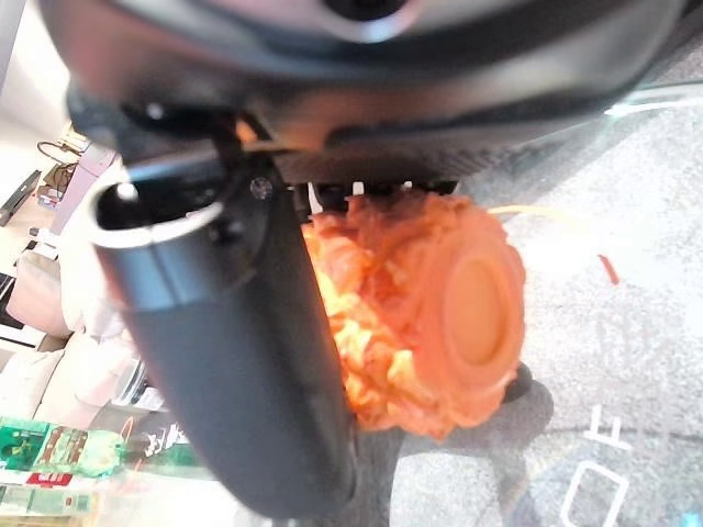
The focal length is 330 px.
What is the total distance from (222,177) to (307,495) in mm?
80

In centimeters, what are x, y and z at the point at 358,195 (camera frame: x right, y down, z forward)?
(0.3, -2.5, 10.4)

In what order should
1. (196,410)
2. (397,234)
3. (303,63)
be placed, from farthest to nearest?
(397,234) → (196,410) → (303,63)

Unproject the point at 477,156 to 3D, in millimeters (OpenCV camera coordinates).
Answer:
(26, -24, 67)

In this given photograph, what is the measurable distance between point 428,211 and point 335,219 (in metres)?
0.031

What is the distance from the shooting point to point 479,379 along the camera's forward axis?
0.341ft

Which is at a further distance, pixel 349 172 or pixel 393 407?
pixel 393 407

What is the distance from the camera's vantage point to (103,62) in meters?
0.048

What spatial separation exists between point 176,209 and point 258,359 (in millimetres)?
34

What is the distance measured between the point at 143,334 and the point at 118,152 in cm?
3.4

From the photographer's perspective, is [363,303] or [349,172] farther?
[363,303]

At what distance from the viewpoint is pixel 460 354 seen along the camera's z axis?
0.099 m

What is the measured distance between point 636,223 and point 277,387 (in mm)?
518

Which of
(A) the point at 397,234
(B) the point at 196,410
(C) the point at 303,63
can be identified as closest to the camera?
(C) the point at 303,63

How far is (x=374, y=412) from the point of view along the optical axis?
10.0 cm

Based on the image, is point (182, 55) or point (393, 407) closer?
point (182, 55)

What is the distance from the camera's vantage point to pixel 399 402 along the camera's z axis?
0.097m

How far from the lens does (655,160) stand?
0.432m

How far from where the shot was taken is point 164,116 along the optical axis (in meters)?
0.055

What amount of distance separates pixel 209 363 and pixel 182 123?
4.6cm

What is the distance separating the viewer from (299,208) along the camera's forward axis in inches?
4.03

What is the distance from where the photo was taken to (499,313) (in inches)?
4.20

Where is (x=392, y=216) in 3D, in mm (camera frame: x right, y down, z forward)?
(12, -17, 95)
